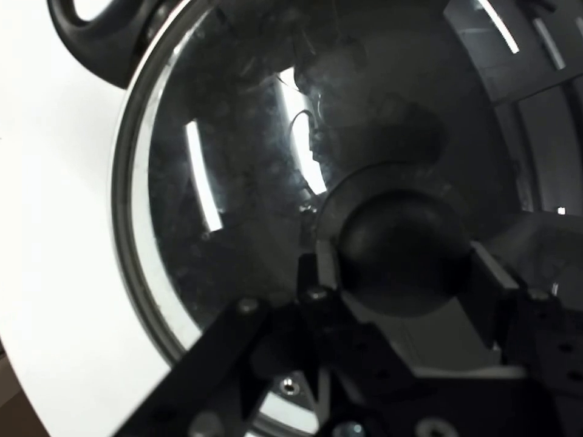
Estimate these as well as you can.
How do the spot at (355, 405) and the spot at (69, 313) compare, which is closer to the camera? -> the spot at (355, 405)
quick check: the spot at (139, 109) or the spot at (100, 377) closer to cam? -> the spot at (139, 109)
In three-dimensional space, how far apart are the spot at (54, 151) and the spot at (139, 109) in mm? -> approx. 207mm
Is the spot at (390, 134) more than 420mm from where the picture was taken? (yes/no) -> no
Estimate the distance between the camera and the spot at (104, 269). [mm] -> approx. 386mm
